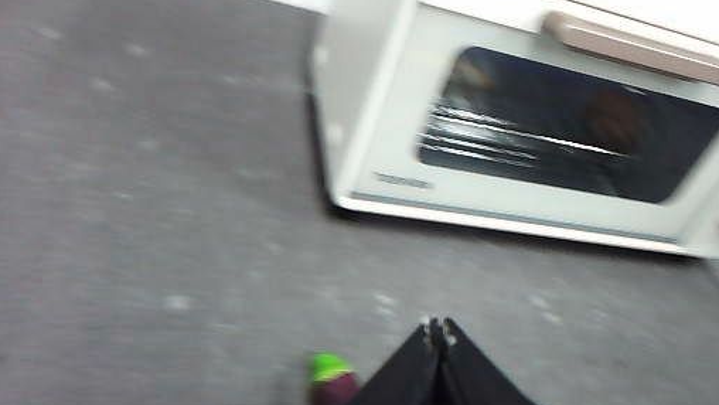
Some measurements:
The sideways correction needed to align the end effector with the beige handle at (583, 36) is 0.08 meters to the right.
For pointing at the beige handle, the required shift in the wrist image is up.
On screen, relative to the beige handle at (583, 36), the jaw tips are lower.
